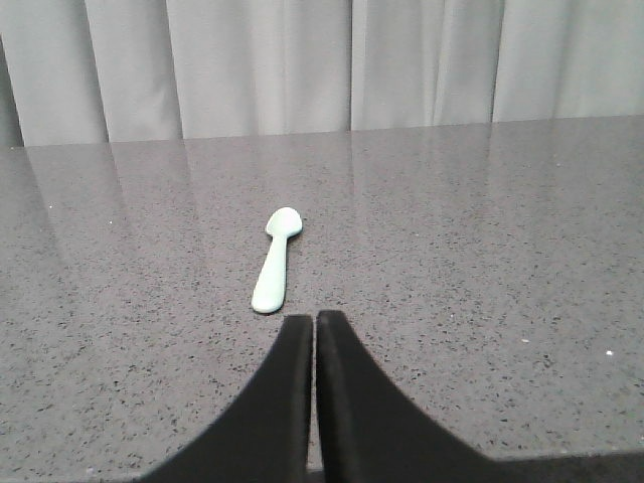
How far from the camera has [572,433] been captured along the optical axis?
232 mm

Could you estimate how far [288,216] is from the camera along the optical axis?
0.453 metres

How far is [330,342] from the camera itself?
0.099m

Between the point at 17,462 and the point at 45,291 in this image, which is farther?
the point at 45,291

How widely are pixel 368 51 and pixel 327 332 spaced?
0.714 meters

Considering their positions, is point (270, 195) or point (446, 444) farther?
point (270, 195)

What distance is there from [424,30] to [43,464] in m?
0.733

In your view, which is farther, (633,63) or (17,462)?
(633,63)

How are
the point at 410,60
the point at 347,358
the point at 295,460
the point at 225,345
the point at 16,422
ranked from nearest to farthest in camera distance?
the point at 295,460, the point at 347,358, the point at 16,422, the point at 225,345, the point at 410,60

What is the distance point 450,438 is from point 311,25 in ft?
2.462

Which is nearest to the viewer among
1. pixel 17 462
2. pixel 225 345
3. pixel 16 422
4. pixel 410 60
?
pixel 17 462

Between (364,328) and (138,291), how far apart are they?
17.1 centimetres

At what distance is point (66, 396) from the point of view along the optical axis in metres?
0.272

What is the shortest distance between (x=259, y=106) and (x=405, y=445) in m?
0.773

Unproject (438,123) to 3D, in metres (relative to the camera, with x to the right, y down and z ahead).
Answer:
(0.207, -0.157, 0.807)

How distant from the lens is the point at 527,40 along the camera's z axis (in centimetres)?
75.6

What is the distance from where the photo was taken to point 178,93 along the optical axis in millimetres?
780

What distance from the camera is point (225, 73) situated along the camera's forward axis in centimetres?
77.6

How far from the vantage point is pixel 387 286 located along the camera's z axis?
359mm

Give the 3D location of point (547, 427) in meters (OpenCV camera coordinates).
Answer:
(0.112, 0.097, 0.236)

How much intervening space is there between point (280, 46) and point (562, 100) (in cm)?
46.0

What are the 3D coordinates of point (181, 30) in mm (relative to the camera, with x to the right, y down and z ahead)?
(-189, -281, 742)

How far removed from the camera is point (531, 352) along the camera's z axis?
286 millimetres
